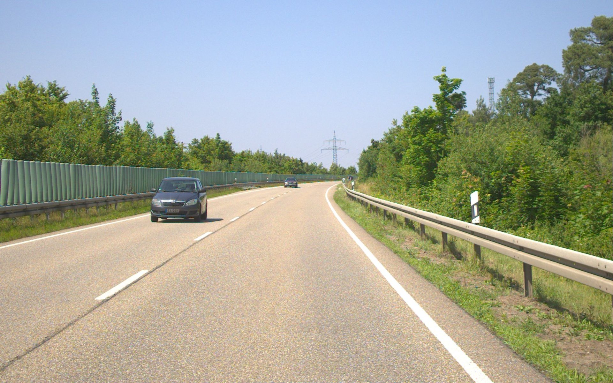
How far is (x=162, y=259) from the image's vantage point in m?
19.3

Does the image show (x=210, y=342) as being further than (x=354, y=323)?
No

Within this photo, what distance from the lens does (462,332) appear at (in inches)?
427

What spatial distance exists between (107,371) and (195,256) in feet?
38.7

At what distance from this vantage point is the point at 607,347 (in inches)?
399

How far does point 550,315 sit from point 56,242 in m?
14.1

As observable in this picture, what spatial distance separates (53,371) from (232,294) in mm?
5635

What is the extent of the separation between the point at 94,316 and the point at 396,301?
150 inches

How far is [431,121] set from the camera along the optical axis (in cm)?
5274

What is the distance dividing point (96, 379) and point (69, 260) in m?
11.0

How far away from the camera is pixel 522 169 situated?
1465 inches

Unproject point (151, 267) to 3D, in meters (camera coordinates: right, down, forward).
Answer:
(-2.48, 1.30, 17.76)

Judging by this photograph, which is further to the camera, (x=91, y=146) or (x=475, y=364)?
(x=91, y=146)

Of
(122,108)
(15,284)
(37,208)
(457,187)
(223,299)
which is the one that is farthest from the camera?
(122,108)

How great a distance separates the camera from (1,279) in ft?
51.8

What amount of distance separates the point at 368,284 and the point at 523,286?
2.50m

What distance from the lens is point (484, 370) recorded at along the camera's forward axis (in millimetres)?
8693

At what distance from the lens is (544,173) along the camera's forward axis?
36.8 m

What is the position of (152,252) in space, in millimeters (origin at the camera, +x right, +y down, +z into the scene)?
(-2958, 1254, 21224)

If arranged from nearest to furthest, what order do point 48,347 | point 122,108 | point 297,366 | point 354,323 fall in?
1. point 297,366
2. point 48,347
3. point 354,323
4. point 122,108

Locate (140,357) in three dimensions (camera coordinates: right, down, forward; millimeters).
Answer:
(-1364, 1404, 9106)

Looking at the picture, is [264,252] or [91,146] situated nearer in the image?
[264,252]

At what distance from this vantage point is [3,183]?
90.5ft
